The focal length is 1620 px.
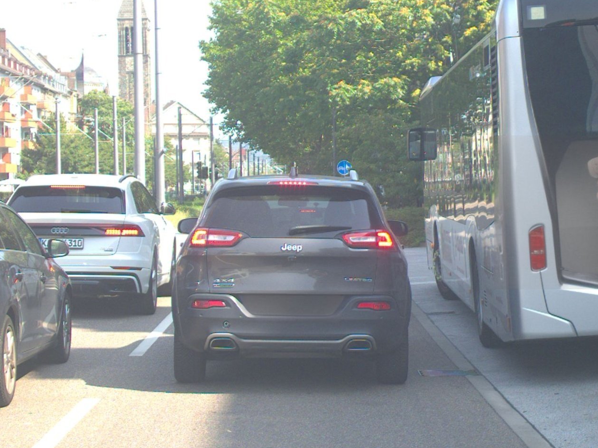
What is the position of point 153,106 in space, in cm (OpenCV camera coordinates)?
(-453, -364, 5063)

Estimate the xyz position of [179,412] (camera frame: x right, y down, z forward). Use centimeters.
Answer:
(-83, 130, 1131)

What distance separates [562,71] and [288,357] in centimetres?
296

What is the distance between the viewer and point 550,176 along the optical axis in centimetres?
1214

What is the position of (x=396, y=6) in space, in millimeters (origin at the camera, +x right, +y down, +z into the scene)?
(4053, -8992, 67447)

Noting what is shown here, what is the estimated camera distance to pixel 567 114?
12189mm

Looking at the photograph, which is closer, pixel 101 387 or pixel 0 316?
pixel 0 316

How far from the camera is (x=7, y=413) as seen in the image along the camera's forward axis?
11.1m

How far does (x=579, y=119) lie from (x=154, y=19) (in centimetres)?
3942

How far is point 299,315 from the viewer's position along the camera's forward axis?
11.9 meters

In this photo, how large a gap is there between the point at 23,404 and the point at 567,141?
4.40m

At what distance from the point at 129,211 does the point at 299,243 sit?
6973mm

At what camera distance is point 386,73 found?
2916 inches

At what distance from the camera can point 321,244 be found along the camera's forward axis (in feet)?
39.1

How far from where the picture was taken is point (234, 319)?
11898 mm

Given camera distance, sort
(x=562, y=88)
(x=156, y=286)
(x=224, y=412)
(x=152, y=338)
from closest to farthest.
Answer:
(x=224, y=412), (x=562, y=88), (x=152, y=338), (x=156, y=286)

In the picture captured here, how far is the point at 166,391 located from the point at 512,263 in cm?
280

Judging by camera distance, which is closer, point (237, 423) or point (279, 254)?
point (237, 423)

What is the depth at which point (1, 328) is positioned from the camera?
10651 mm

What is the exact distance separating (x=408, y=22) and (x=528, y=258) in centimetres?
5752

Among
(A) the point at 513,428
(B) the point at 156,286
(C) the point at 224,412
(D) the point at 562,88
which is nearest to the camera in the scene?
(A) the point at 513,428

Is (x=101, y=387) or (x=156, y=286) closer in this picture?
(x=101, y=387)

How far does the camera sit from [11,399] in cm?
1114
